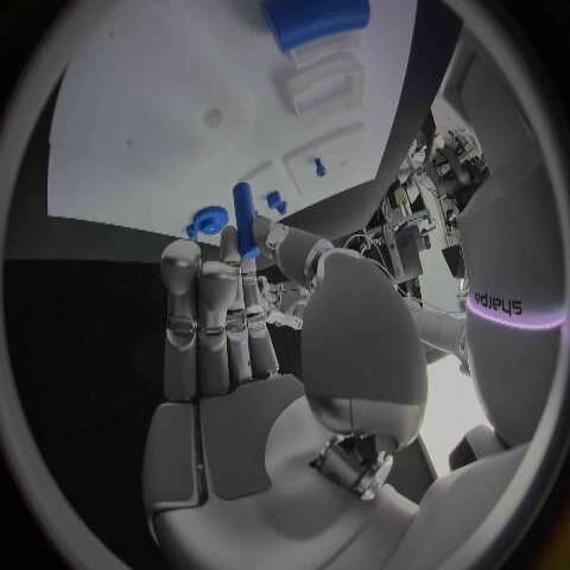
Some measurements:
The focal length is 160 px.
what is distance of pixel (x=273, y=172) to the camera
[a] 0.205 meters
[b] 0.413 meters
[a]

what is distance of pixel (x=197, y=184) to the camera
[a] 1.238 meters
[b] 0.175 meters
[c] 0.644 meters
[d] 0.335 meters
[b]

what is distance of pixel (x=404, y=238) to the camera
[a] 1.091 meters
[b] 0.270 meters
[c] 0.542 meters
[a]

